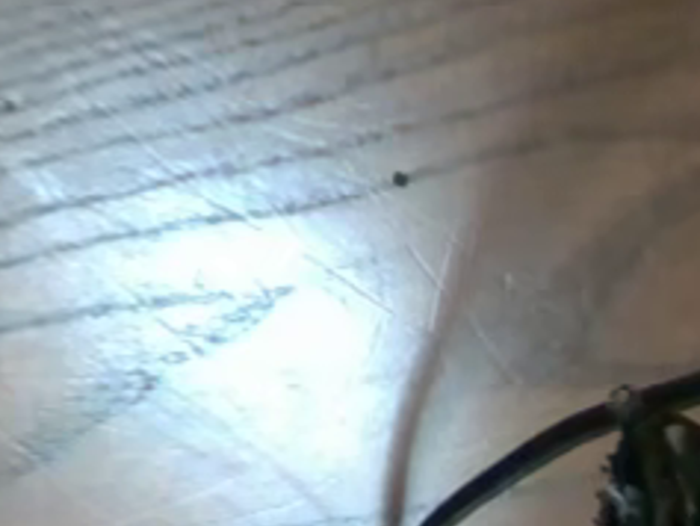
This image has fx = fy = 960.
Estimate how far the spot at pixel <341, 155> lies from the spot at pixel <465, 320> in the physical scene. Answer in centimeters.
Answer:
Around 4.3 cm
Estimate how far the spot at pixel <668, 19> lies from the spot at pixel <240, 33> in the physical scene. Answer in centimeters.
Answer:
Around 7.0 cm
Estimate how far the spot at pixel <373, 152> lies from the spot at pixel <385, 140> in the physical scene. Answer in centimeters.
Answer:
Around 0.3 cm
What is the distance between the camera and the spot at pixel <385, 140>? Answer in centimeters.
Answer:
Around 17.0 cm
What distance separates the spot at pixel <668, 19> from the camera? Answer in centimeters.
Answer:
Around 16.7 cm
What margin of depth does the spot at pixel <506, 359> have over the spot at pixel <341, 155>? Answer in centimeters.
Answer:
Around 2.9 cm
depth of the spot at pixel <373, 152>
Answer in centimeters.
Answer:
Around 17.0 cm
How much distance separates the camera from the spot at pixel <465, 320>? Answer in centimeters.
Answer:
Around 19.2 cm
